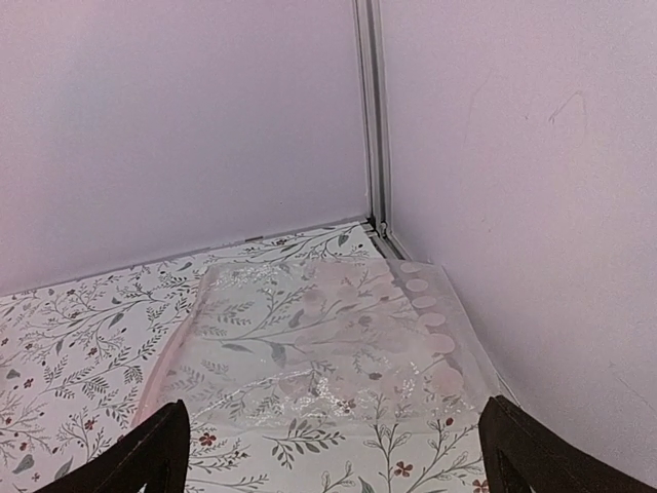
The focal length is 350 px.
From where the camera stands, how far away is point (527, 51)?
0.662ft

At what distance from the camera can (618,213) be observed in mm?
161

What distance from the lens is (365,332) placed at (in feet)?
1.154

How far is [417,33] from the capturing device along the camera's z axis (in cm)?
34.7

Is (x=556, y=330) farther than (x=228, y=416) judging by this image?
No

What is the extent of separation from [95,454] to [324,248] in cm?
39.3

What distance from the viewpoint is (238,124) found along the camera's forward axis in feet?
1.586

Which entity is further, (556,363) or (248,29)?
(248,29)

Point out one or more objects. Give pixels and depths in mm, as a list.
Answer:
- frame post [368,114]: 513 mm

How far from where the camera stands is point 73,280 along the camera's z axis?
0.499 m

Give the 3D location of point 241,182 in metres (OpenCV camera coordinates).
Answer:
(-0.136, -0.097, 0.528)

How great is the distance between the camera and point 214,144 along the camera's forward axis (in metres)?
0.487

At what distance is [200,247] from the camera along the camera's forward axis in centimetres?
56.1

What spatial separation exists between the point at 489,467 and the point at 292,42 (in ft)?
1.691

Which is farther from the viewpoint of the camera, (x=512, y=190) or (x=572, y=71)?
(x=512, y=190)

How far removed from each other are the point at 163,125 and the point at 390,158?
0.349 m

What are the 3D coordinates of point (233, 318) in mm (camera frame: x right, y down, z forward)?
(-112, 87, 394)

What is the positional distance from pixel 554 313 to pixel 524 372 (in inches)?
2.94
